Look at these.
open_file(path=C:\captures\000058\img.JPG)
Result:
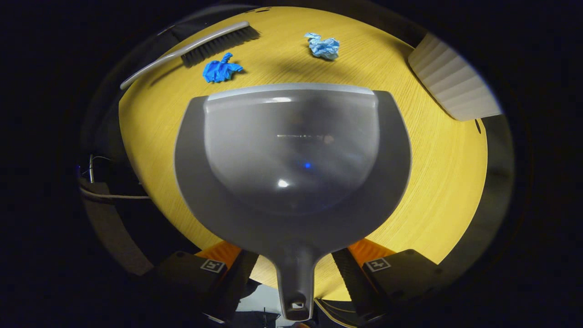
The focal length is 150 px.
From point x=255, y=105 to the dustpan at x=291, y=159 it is 8 centimeters.
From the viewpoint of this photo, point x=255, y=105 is 14 centimeters away.
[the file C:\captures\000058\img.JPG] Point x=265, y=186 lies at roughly 15 centimeters from the camera.
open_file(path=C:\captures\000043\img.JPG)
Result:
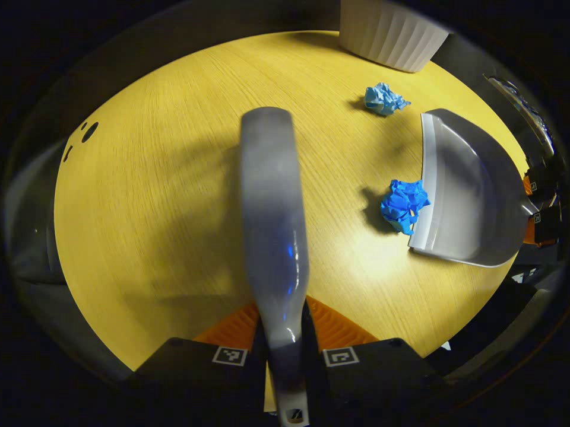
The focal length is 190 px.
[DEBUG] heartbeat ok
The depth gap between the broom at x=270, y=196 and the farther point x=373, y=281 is 6 centimeters.
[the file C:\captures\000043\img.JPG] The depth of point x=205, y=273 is 15 centimeters.
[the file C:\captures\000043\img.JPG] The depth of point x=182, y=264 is 15 centimeters.
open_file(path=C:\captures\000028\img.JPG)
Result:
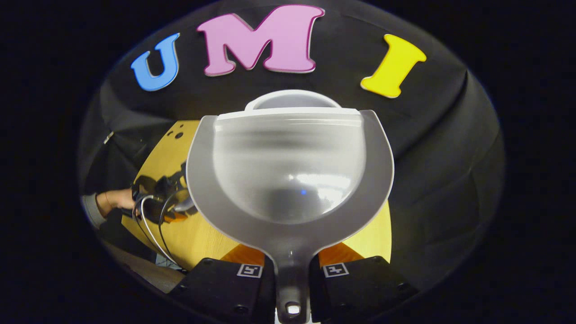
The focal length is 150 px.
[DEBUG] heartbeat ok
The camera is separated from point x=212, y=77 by 34 centimeters.
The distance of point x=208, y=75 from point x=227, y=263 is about 54 centimeters.
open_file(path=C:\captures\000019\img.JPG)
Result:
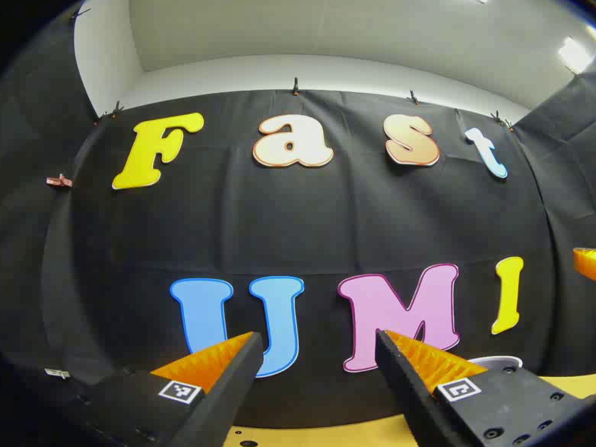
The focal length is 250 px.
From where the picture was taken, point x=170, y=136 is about 61 centimeters away.
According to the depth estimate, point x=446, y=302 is 50 centimeters from the camera.
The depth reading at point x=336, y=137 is 63 centimeters.
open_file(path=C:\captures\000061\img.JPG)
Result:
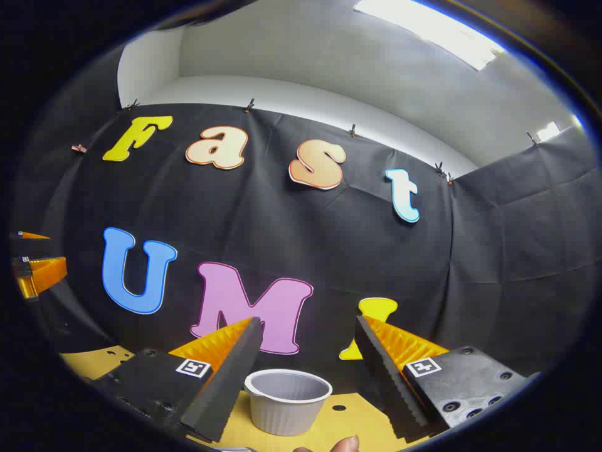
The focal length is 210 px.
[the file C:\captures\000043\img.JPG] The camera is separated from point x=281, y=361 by 8 centimeters.
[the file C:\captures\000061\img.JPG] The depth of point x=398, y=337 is 9 centimeters.
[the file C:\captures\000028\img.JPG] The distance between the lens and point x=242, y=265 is 6 centimeters.
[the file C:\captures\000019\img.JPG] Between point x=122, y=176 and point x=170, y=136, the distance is 20 centimeters.
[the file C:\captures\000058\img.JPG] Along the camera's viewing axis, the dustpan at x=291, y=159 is 15 centimeters out.
